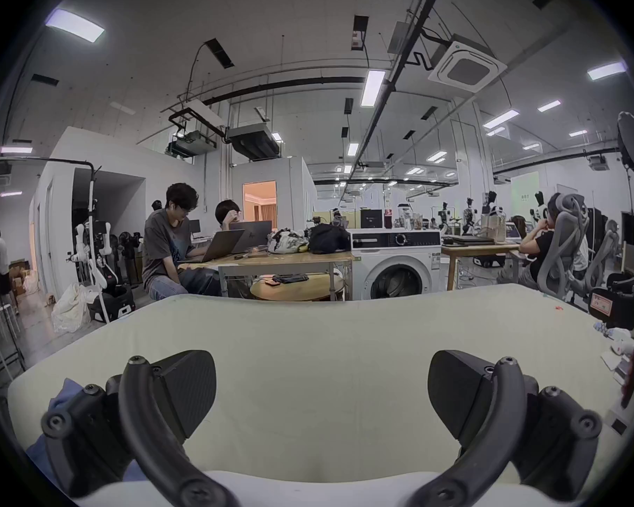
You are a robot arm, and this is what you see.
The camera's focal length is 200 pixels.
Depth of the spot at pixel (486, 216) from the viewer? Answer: 1158 mm.
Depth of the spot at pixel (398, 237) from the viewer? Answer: 1091 mm.
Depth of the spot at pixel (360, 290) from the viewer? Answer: 1154 mm.
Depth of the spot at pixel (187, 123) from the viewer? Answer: 3764 mm.
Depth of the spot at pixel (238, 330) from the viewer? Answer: 600 mm.
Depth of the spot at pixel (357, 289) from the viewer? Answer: 1152 mm.
